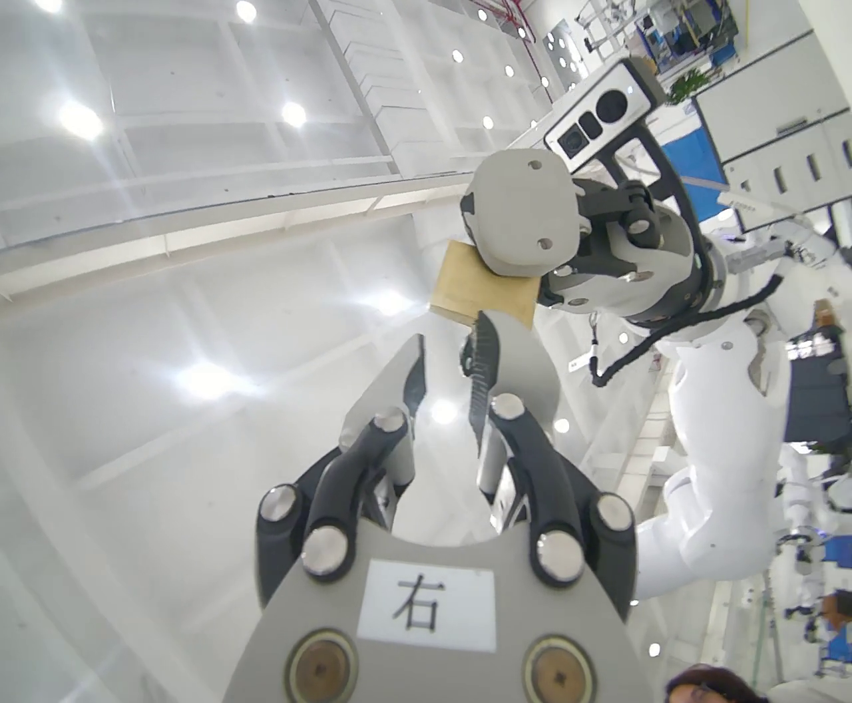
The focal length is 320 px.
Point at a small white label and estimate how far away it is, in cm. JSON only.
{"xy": [413, 604], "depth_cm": 5.8}
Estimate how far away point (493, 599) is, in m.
0.059
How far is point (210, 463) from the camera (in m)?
1.989
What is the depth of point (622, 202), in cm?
16.6
